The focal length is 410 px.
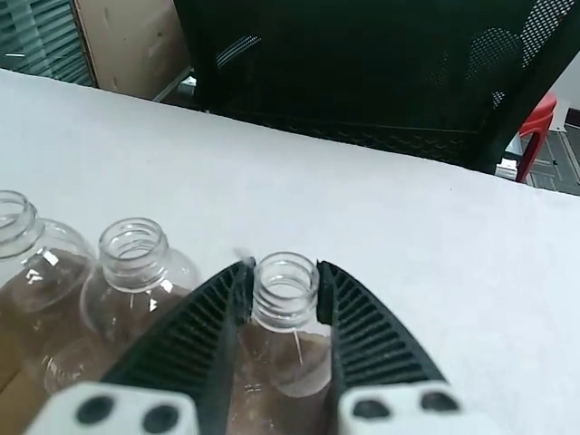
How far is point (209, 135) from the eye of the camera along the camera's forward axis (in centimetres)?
36.4

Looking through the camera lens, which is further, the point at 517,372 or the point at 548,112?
the point at 548,112

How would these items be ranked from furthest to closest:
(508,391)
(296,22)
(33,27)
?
(33,27) > (296,22) > (508,391)

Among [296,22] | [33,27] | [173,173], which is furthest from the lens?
[33,27]

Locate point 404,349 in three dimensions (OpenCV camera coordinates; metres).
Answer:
(0.024, 0.030, 0.095)

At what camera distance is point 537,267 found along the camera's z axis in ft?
0.933

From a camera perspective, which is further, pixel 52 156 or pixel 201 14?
pixel 201 14

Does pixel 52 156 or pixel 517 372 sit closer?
pixel 517 372

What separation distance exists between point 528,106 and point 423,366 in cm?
50.8

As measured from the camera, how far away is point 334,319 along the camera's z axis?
0.360 feet

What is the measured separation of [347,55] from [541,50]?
20.4cm

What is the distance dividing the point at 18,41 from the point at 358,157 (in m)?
0.958

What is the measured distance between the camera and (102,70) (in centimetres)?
104.5

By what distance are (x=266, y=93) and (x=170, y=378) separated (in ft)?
1.690

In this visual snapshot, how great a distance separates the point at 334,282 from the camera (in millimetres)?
127

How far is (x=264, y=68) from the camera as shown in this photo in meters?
0.528

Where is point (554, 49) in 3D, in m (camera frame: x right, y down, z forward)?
(0.259, -0.171, 0.414)

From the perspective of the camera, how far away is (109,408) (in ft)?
0.238

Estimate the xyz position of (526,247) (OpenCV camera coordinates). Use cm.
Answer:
(16.6, 2.2, 29.8)

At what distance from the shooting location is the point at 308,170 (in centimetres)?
34.0

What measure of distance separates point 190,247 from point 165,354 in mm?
181

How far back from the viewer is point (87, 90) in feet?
1.315

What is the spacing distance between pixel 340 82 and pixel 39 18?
821 millimetres
